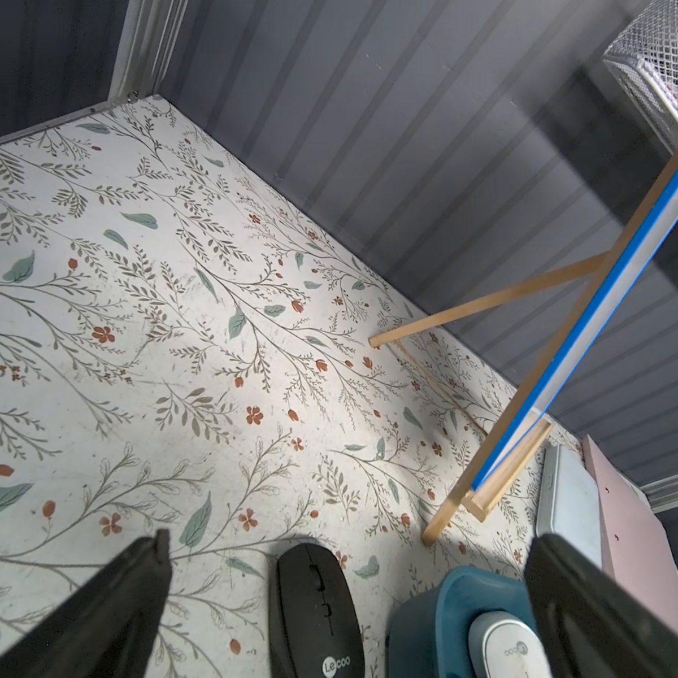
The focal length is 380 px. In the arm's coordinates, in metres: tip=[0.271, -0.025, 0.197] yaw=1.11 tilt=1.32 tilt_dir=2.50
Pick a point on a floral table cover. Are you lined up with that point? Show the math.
Floral table cover: pixel (66, 351)
Where the gripper would land if it went straight down: (144, 661)
Offset right in the image ≈ -0.108 m
Offset up in the image ≈ 0.150 m
Image right, in the arm's axes = (cos(yaw), sin(yaw)) = (cos(1.11), sin(1.11)) = (0.445, 0.896)
Image up, in the arm's axes = (-sin(yaw), cos(yaw)) = (-0.896, 0.445)
Move = offset right × image right + offset up × image up = -0.108 × (0.445, 0.896) + 0.150 × (-0.896, 0.445) = (-0.182, -0.030) m
Goal = tip + move = (0.271, -0.025) + (-0.182, -0.030) = (0.089, -0.055) m
Length of the move = √((-0.182)² + (-0.030)²) = 0.184 m
Lined up (within 0.02 m)? 0.184 ≥ 0.02, so no
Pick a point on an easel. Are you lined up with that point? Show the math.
Easel: pixel (493, 303)
Where the gripper would land if it went straight down: (144, 661)
Offset right in the image ≈ 0.210 m
Offset up in the image ≈ 0.270 m
Image right, in the arm's axes = (cos(yaw), sin(yaw)) = (cos(1.11), sin(1.11)) = (0.445, 0.896)
Image up, in the arm's axes = (-sin(yaw), cos(yaw)) = (-0.896, 0.445)
Move = offset right × image right + offset up × image up = 0.210 × (0.445, 0.896) + 0.270 × (-0.896, 0.445) = (-0.148, 0.308) m
Goal = tip + move = (0.271, -0.025) + (-0.148, 0.308) = (0.123, 0.283) m
Length of the move = √((-0.148)² + 0.308²) = 0.342 m
Lined up (within 0.02 m)? 0.342 ≥ 0.02, so no
